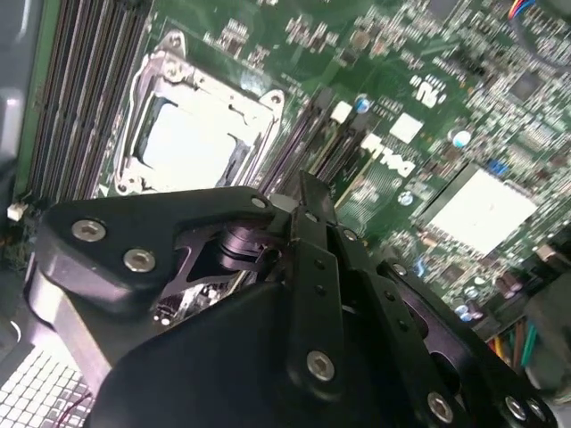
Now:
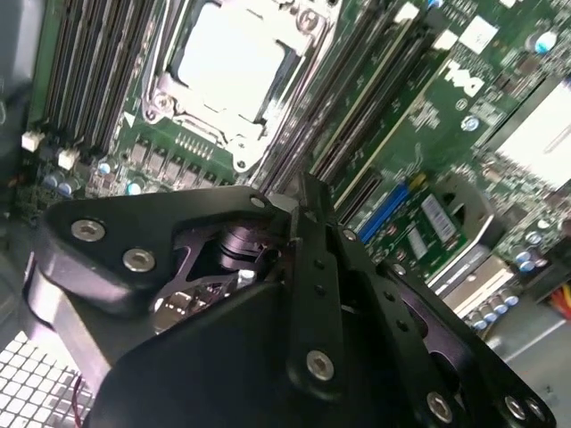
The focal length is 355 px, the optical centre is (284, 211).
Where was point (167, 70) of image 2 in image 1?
[134, 154]
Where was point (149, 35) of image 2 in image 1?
[118, 124]
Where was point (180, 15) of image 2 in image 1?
[144, 110]
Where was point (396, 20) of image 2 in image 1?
[332, 116]
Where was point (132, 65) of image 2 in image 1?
[104, 147]
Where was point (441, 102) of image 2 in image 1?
[378, 181]
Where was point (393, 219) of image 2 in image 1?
hidden
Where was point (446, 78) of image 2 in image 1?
[381, 162]
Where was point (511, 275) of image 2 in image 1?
hidden
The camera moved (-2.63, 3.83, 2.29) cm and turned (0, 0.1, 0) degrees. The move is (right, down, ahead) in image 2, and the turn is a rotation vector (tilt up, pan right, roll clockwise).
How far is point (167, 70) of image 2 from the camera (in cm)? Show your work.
Same point in image 1: (134, 154)
Lens distortion: small
With the camera's turn undone = (134, 154) rotated by (0, -0.1, 0) degrees = (133, 154)
Shift in y = 154 - 70 = 84 px
Pixels from centre = 154 - 211 = -57 px
Depth = (focal length × move down - pixels from centre × move ahead) / shift = (355 × 3.83 - (-57) × 2.29) / 84 = (1359.65 - (-130.53)) / 84 = 1490.18 / 84 = 17.7 cm
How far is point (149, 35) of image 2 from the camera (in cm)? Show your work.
Same point in image 1: (118, 124)
Lens distortion: small
With the camera's turn undone = (118, 124) rotated by (0, -0.1, 0) degrees = (117, 124)
Shift in y = 124 - 35 = 89 px
Pixels from centre = 124 - 211 = -87 px
Depth = (focal length × move down - pixels from centre × move ahead) / shift = (355 × 3.83 - (-87) × 2.29) / 89 = (1359.65 - (-199.23)) / 89 = 1558.88 / 89 = 17.5 cm
